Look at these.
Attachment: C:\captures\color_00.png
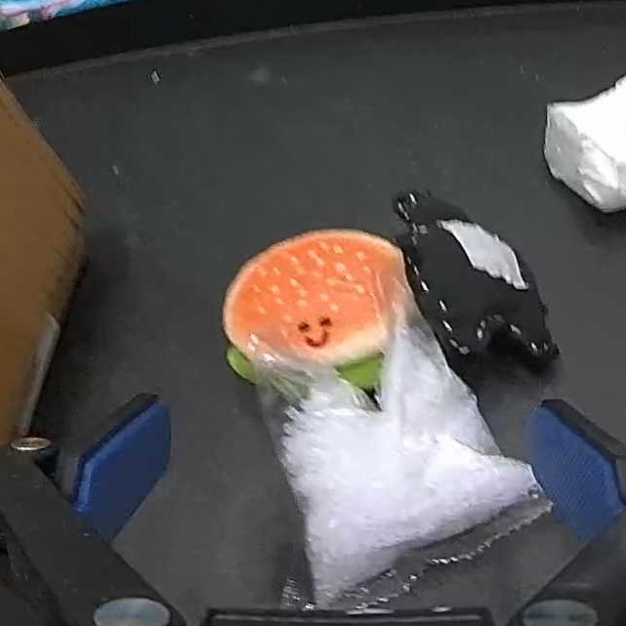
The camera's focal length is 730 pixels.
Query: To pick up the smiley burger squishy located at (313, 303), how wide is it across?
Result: Somewhere near 57 mm.
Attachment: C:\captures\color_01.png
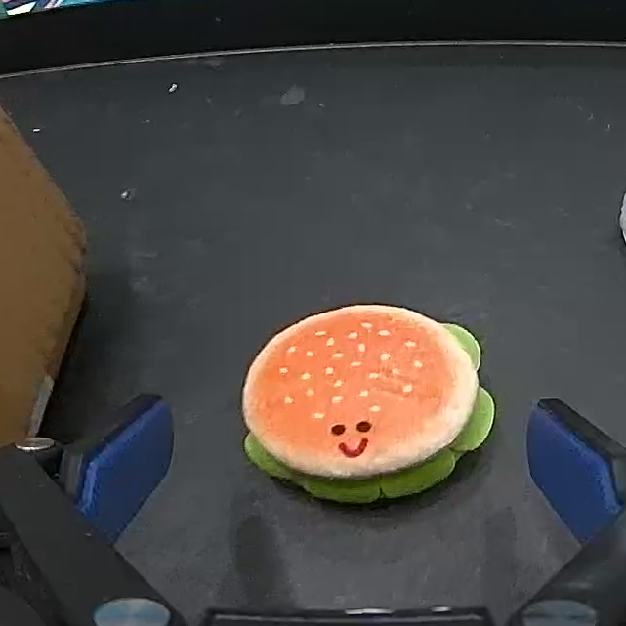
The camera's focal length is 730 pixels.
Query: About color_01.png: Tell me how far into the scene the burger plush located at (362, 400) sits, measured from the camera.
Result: Depth: 171 mm.
